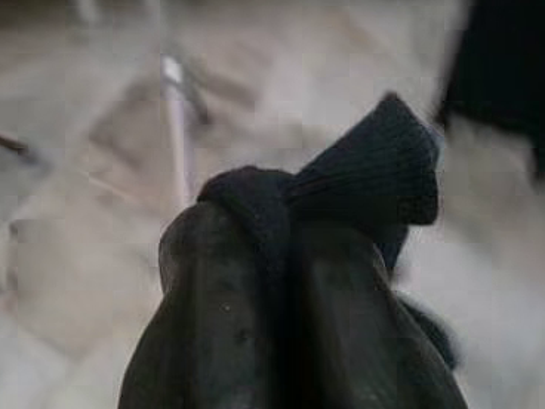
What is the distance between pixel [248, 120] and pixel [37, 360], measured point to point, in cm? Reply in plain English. Estimated: 62.9 cm.
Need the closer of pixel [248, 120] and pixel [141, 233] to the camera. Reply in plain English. Pixel [141, 233] is the nearer one.
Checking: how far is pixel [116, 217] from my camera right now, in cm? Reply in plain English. Looks like 108.7 cm.
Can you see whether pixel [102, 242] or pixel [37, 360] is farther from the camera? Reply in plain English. Pixel [102, 242], it's more distant.
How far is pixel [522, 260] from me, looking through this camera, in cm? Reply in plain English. About 102.0 cm.
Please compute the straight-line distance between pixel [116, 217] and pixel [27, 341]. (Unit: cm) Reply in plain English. Roughly 27.0 cm.
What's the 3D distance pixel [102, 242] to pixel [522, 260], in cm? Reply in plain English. About 69.9 cm, straight-line.
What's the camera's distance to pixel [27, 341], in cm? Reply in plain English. That's 92.2 cm.
